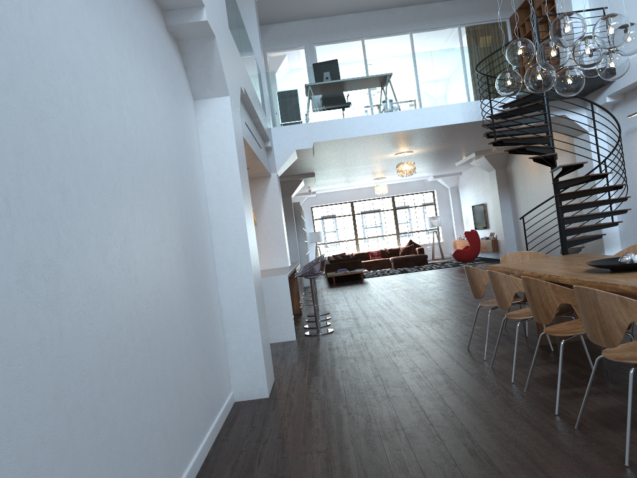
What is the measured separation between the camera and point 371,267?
18811 mm

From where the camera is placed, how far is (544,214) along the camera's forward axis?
12.9 meters

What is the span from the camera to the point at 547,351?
493 centimetres

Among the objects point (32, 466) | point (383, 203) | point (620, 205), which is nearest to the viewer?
point (32, 466)

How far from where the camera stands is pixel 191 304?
3635 millimetres

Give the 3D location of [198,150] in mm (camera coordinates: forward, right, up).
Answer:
(4513, -985, 725)

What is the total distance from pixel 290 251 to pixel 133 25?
12.0m

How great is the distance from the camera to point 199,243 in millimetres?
4104

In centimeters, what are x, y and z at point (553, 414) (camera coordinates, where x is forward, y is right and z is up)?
(338, 144, -108)

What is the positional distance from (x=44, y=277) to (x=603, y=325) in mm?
2523

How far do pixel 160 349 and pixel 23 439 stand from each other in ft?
4.34

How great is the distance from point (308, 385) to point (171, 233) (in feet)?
6.99

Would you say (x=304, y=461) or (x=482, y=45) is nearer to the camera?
(x=304, y=461)

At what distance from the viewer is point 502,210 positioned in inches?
591

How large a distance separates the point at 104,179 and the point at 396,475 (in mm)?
2026

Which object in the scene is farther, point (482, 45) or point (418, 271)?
point (418, 271)

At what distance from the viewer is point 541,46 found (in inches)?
162

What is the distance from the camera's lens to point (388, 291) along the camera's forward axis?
455 inches

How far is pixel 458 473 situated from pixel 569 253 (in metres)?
6.97

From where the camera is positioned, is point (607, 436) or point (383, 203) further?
point (383, 203)

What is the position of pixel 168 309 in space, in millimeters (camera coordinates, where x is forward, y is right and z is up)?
(3081, -839, -391)

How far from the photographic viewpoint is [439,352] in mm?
5424

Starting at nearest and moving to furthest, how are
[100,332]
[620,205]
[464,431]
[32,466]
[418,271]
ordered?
[32,466]
[100,332]
[464,431]
[620,205]
[418,271]
